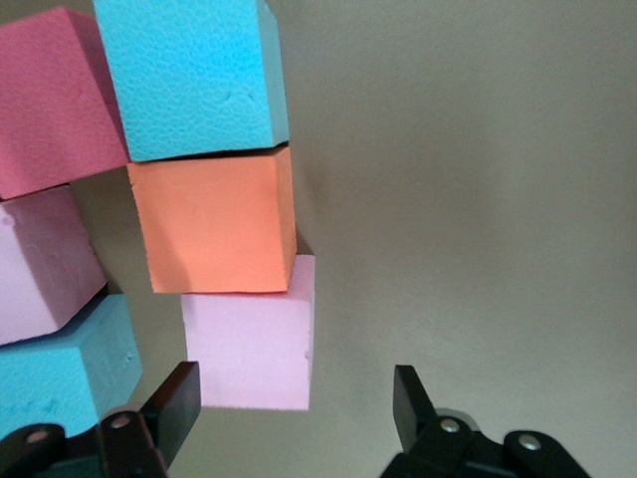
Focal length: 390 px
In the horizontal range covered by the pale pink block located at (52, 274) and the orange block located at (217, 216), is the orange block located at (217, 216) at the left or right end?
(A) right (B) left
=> A
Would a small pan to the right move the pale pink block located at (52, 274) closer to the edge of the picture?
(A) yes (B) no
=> A
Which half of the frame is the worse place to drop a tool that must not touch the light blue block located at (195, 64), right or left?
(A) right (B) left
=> B
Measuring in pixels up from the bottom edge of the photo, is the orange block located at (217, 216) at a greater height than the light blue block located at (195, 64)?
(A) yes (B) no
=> B
